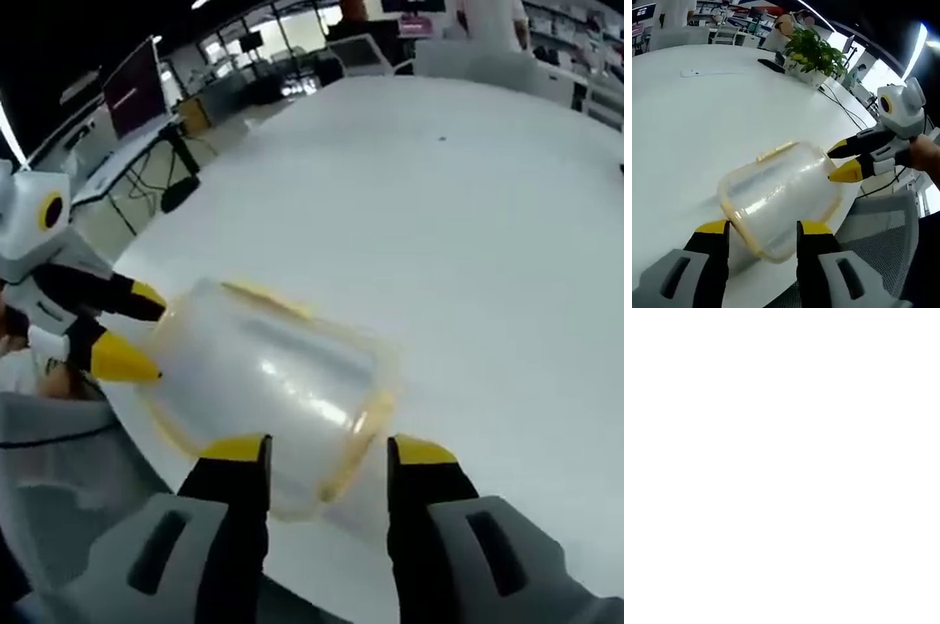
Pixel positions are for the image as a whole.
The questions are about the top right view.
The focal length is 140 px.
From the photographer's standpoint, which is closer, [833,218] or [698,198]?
[698,198]

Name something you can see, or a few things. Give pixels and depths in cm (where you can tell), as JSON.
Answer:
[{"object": "white table", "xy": [657, 128], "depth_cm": 16.6}, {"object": "grey chair", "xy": [881, 237]}, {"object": "potted plant", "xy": [814, 54], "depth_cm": 55.6}, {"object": "clear plastic food container", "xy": [775, 192]}, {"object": "yellow latch", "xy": [775, 151]}]

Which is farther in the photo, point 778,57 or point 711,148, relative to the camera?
point 778,57

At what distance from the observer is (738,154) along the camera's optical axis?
8.96 inches

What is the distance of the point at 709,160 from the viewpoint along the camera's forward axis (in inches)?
7.61

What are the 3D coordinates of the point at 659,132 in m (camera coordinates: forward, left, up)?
(0.165, 0.227, 0.043)

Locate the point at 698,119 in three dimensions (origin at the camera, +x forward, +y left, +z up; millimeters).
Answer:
(225, 172, 72)

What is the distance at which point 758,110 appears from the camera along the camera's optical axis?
1.088ft

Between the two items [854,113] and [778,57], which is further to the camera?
[854,113]

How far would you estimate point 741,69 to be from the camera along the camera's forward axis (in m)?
0.459

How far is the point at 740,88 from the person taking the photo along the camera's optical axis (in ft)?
1.188

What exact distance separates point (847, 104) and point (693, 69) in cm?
100.1

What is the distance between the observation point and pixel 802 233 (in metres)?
0.088

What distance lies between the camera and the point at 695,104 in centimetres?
24.2

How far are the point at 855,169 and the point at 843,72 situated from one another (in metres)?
0.696

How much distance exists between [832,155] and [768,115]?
7.53 inches

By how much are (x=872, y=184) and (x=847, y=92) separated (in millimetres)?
1733

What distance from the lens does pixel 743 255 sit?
13.8 cm
